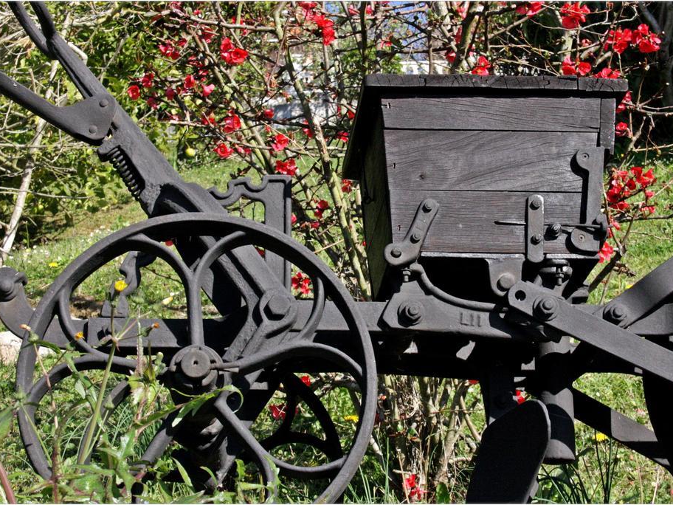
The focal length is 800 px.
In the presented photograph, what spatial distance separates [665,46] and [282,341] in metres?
6.23

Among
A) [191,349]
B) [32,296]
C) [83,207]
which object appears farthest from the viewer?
[83,207]

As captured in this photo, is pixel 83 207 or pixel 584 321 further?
pixel 83 207

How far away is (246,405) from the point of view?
2.41 meters

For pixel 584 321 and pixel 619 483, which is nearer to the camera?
pixel 584 321

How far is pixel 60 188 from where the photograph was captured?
6.65m

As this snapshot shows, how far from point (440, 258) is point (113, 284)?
35.3 inches

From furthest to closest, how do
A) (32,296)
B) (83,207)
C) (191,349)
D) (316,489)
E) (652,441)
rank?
(83,207) > (32,296) > (316,489) > (652,441) > (191,349)

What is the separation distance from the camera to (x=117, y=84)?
233 inches

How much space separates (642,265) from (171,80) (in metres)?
3.48

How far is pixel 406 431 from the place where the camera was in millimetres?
3382

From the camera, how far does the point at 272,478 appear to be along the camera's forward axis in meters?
2.00

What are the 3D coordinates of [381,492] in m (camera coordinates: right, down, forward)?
(0.19, 1.00, 3.34)

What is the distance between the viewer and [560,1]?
3.92m

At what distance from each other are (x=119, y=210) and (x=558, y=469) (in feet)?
21.3

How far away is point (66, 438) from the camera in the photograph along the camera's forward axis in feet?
11.4

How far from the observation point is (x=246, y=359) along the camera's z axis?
2088mm

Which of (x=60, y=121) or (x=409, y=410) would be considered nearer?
(x=60, y=121)

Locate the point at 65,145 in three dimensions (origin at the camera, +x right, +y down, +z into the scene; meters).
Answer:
(-1.83, -0.73, 5.44)

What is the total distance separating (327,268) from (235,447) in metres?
0.69

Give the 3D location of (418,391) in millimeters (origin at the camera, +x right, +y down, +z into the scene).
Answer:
(363, 614, 3524)

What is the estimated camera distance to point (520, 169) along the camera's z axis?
2.23 m

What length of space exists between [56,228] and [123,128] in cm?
623
